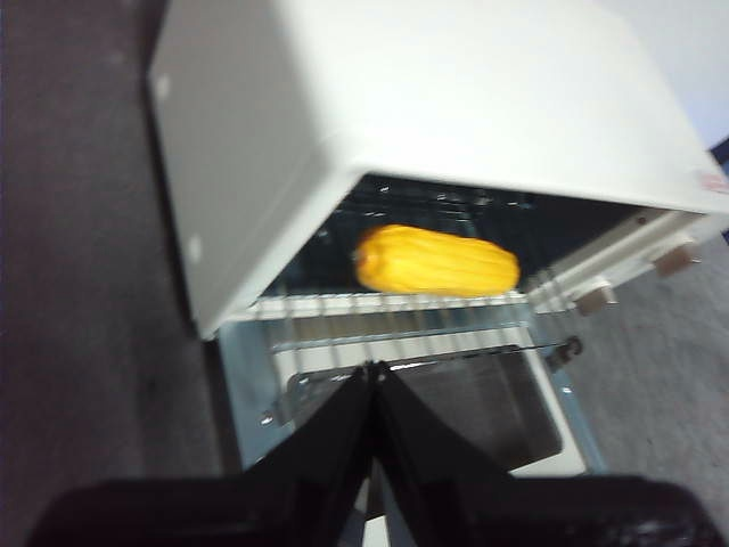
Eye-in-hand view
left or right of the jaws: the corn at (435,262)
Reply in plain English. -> Relative to the end effector, the corn at (435,262) falls on the right.
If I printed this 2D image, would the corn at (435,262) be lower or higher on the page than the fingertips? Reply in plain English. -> The corn at (435,262) is higher in the 2D image.
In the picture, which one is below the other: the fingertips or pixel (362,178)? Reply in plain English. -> The fingertips appear below pixel (362,178) in the picture.
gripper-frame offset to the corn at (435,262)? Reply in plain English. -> The TCP reaches the corn at (435,262) after a tool-frame translation of 0.034 meters to the right, 0.023 meters down and 0.156 meters forward.
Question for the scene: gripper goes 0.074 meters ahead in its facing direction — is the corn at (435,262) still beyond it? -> yes
